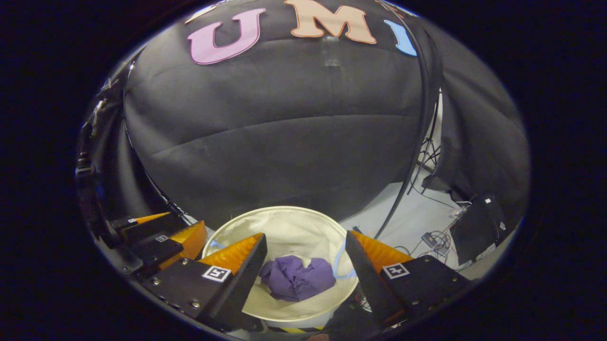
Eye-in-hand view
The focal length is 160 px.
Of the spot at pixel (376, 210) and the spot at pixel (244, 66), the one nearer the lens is the spot at pixel (244, 66).
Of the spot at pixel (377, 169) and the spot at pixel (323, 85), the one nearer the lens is the spot at pixel (323, 85).
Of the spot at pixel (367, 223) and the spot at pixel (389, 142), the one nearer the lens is the spot at pixel (389, 142).
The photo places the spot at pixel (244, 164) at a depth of 51.2 cm.
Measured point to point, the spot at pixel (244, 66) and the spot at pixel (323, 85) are 26.7 cm apart.
